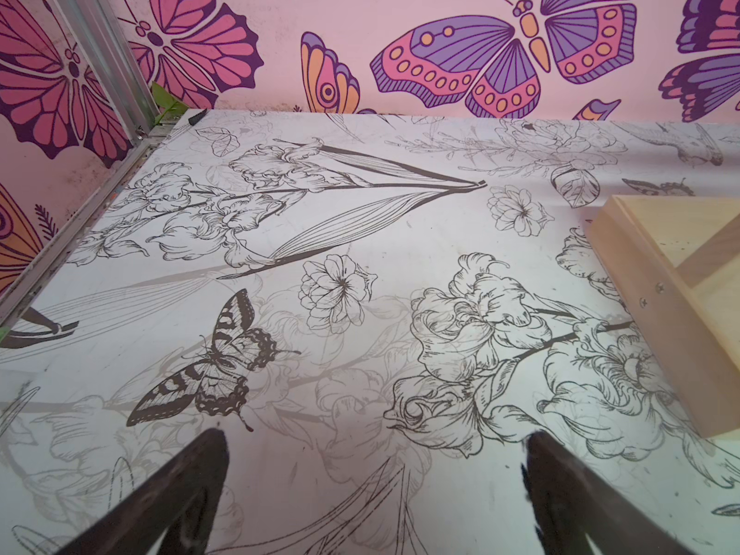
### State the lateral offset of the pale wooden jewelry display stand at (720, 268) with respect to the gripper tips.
7.6 in to the right

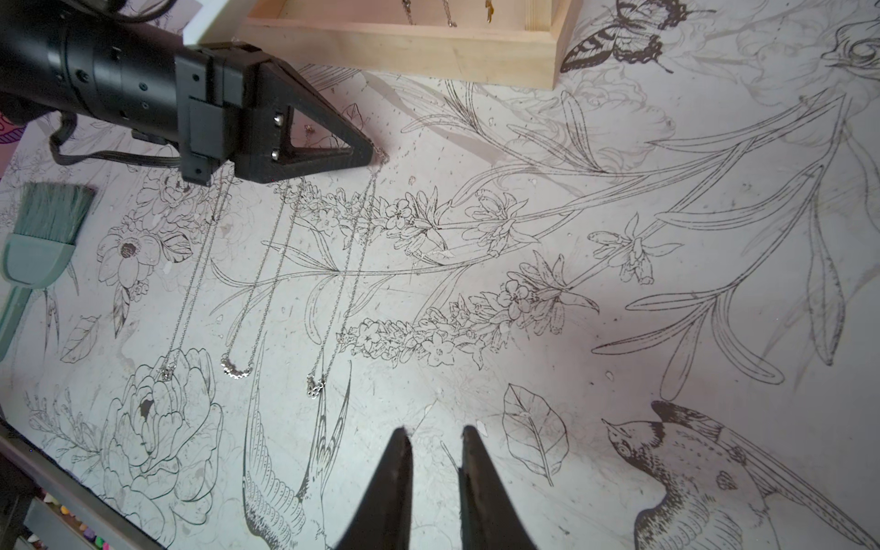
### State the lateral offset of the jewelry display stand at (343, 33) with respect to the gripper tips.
2.8 in to the left

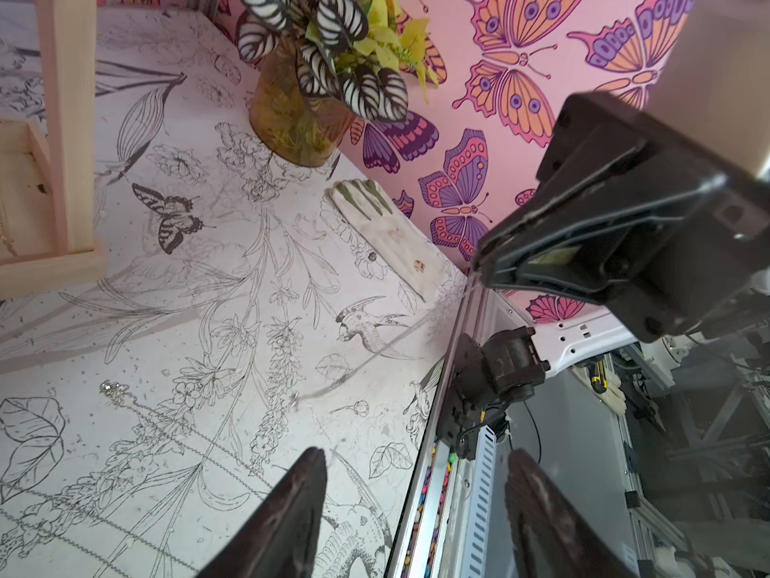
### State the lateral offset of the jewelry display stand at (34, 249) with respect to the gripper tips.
13.3 in to the left

